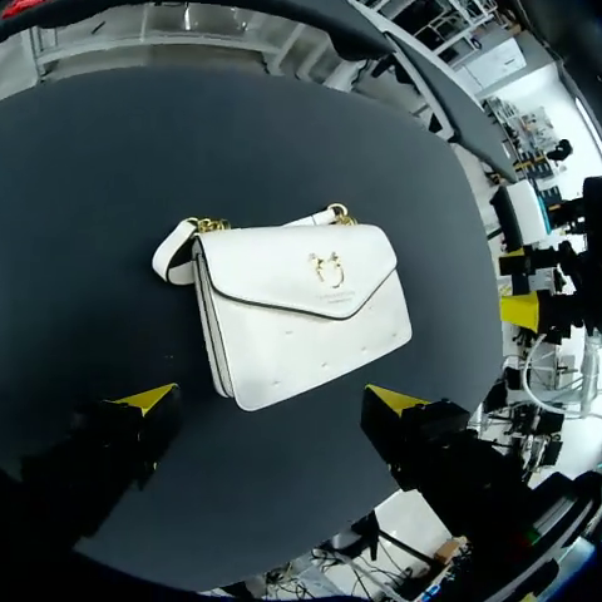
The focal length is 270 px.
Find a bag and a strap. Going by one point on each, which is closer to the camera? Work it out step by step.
Bag: pixel (302, 306), depth ≈ 19.9 cm
Strap: pixel (179, 275), depth ≈ 22.5 cm
Compare the depths: 19.9 < 22.5
Closer to the camera: bag
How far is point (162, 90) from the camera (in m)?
0.237
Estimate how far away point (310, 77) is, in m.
1.432
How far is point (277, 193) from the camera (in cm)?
28.0
